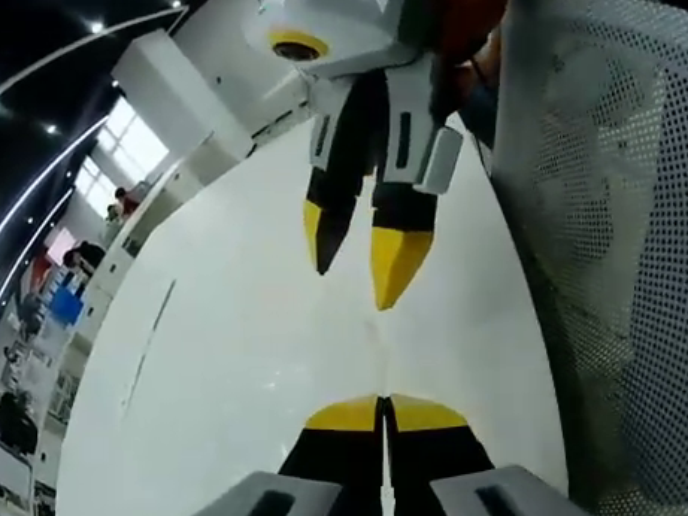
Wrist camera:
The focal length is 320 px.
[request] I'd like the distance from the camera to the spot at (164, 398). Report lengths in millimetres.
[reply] 358 mm
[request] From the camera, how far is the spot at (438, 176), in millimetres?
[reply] 153 mm
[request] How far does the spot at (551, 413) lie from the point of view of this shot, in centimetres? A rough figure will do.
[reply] 13 cm
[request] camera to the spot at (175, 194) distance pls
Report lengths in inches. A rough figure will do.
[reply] 122 in
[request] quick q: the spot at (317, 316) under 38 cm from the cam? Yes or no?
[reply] yes
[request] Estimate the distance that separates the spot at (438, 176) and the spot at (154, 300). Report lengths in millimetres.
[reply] 687 mm
